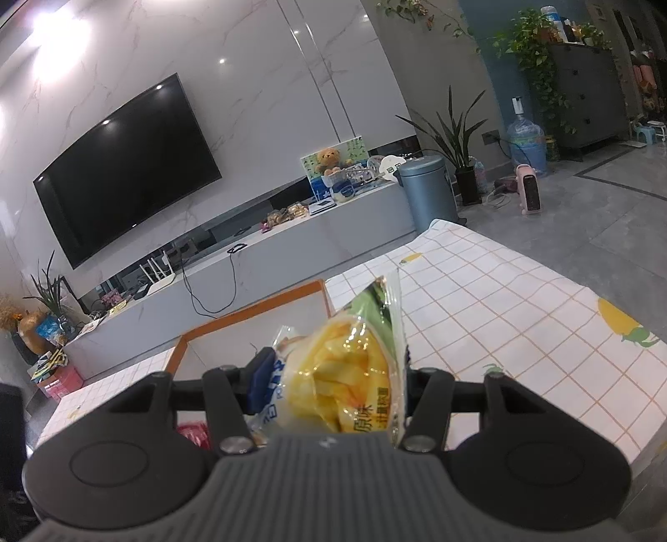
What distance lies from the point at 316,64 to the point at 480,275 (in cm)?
162.3

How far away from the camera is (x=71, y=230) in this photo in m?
1.412

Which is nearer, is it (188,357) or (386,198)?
(188,357)

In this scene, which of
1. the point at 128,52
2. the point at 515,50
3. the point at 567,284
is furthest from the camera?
the point at 515,50

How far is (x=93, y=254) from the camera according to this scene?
150.5 cm

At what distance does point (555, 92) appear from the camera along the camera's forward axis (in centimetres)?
151.1

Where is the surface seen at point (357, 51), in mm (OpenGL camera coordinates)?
(169, 1358, -1462)

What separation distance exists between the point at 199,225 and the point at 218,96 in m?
0.761

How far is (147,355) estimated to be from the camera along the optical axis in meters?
1.600

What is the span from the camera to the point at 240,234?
180.1 centimetres

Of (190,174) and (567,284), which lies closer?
(567,284)

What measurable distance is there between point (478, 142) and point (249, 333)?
2.090 meters

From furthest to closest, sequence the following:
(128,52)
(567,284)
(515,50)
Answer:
(515,50) > (128,52) > (567,284)

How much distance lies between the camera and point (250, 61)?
4.522 ft

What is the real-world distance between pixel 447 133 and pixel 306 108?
835mm

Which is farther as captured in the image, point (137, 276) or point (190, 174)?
point (137, 276)

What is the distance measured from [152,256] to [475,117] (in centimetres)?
228.5

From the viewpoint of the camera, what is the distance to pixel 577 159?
170.8 centimetres

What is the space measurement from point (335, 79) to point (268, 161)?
622 millimetres

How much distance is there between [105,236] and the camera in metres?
1.488

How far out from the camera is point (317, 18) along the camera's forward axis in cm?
133.8

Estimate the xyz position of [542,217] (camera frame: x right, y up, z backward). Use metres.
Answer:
(1.057, 0.316, -1.253)

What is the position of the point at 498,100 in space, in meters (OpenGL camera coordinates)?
(1.203, 1.284, -1.693)
